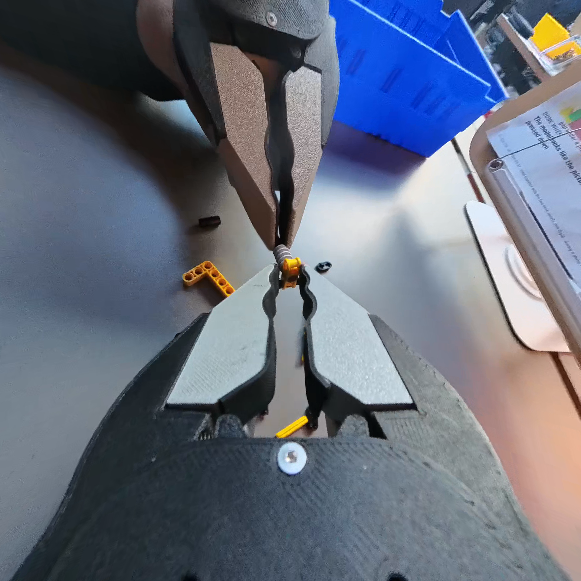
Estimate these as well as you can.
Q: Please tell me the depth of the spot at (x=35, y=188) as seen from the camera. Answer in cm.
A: 16.1cm, roughly.
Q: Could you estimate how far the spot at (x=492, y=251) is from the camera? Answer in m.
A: Close to 0.340m.
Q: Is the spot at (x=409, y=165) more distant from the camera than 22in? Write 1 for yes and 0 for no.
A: 0
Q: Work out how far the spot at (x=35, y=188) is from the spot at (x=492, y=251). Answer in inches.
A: 19.1in
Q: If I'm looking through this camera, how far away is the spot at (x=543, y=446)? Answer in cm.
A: It's roughly 23.9cm from the lens.
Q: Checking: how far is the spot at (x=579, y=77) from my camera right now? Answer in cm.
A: The camera is 24.7cm from the spot at (x=579, y=77).
